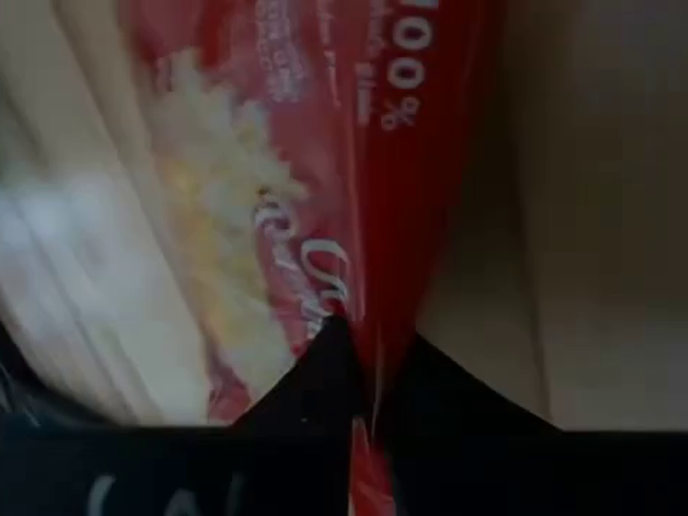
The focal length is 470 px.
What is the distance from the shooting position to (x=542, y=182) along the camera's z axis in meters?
0.087

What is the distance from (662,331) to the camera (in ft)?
0.286

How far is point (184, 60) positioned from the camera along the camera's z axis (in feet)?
0.401

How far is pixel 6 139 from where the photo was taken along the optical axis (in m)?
0.216

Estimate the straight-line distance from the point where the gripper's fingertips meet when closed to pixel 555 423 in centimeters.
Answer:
4.8

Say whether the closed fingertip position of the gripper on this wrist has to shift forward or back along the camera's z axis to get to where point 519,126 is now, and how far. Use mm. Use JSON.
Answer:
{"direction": "back", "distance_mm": 25}

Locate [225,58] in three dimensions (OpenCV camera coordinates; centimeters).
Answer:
(-2.9, -4.9, 11.2)

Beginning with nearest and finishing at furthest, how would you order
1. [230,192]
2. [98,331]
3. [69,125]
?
1. [230,192]
2. [69,125]
3. [98,331]

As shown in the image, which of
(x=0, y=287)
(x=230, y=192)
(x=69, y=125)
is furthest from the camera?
(x=0, y=287)

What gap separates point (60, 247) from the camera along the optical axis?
0.783 feet

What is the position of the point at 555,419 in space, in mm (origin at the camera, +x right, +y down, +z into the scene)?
(50, 38, 110)

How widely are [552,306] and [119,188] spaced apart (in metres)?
0.157

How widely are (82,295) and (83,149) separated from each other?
108mm

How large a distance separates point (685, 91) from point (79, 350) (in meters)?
0.338

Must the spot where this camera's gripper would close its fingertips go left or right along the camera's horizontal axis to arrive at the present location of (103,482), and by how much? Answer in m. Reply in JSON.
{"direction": "left", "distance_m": 0.025}

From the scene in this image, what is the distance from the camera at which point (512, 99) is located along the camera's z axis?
8.4cm

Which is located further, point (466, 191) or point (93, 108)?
point (93, 108)

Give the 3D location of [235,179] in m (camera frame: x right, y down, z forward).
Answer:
(-0.031, -0.022, 0.130)

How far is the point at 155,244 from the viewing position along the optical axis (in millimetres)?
181

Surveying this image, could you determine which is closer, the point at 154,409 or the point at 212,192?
the point at 212,192

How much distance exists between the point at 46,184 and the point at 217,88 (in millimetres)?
144

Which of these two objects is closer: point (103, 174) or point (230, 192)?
point (230, 192)

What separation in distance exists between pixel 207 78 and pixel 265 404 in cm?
9.0

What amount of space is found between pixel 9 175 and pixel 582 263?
26.8cm

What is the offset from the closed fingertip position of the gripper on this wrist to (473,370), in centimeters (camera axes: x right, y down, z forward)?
(2.6, 0.8, 0.8)

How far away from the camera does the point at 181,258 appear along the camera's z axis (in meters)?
0.173

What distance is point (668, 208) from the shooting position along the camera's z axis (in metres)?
0.078
